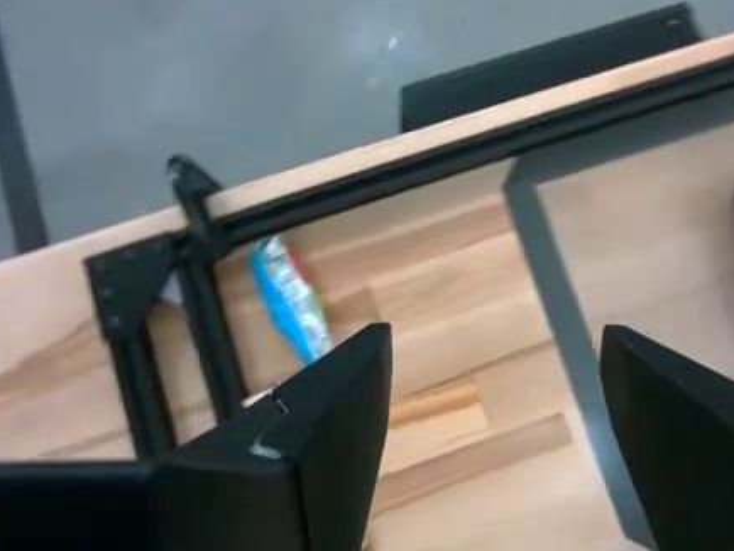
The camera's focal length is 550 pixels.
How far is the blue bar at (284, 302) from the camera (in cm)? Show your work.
Actual size ~ 3.4 cm
Endpoints: (268, 312), (311, 286)
Apparent size = sqrt((311 - 268)**2 + (312 - 286)**2) = 50 px
Depth = focal length * actual size / apparent size = 550 * 3.4 / 50 = 37.4 cm
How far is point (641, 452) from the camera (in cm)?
8.7
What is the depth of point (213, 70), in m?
1.30
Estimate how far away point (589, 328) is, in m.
0.39
